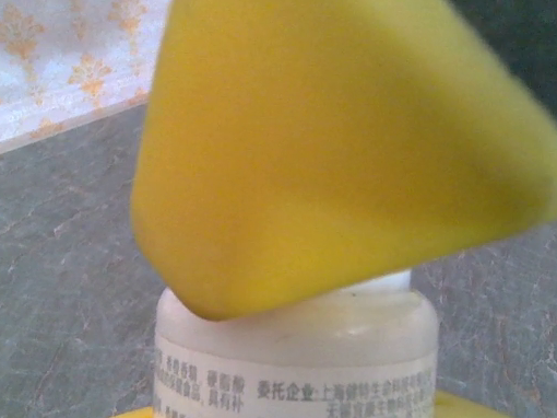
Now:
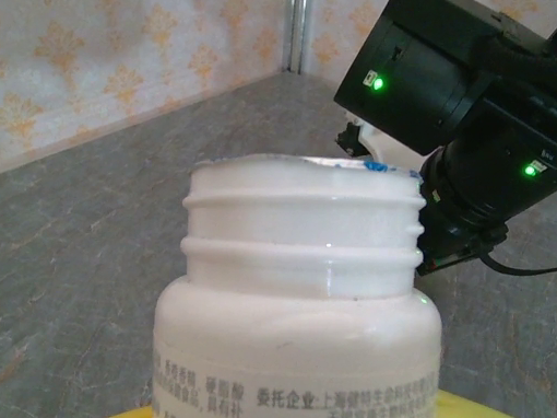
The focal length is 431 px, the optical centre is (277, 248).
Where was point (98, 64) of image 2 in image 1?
[61, 52]
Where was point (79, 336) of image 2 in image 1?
[40, 354]
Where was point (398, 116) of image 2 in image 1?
moved
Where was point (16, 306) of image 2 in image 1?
out of view
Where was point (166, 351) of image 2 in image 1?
on the gripper
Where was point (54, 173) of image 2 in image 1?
[13, 171]
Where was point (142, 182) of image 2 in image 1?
[110, 181]
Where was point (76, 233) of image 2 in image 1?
[38, 238]
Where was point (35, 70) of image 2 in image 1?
out of view
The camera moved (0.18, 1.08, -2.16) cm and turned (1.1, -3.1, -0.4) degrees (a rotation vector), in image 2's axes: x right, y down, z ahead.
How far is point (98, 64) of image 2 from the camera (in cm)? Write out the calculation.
In image 1: (61, 52)
Lens distortion: small
Without the rotation = (61, 52) rotated by (-1.1, 3.1, 0.4) degrees = (92, 65)
Parallax in x = 92 − 98 = -6 px, too small to triangulate
Depth by eye ≈ 54.1 cm
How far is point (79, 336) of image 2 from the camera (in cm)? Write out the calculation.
In image 1: (40, 354)
Lens distortion: small
Without the rotation = (40, 354) rotated by (-1.1, 3.1, 0.4) degrees = (68, 358)
Parallax in y = 358 − 336 = 22 px
Pixels from centre = 358 − 248 = 110 px
Depth = (focal length × move down − pixels from centre × move ahead) ÷ parallax = (431 × 1.08 − 110 × (-2.16)) ÷ 22 = (465.48 − (-237.6)) ÷ 22 = 703.08 ÷ 22 = 32.0 cm
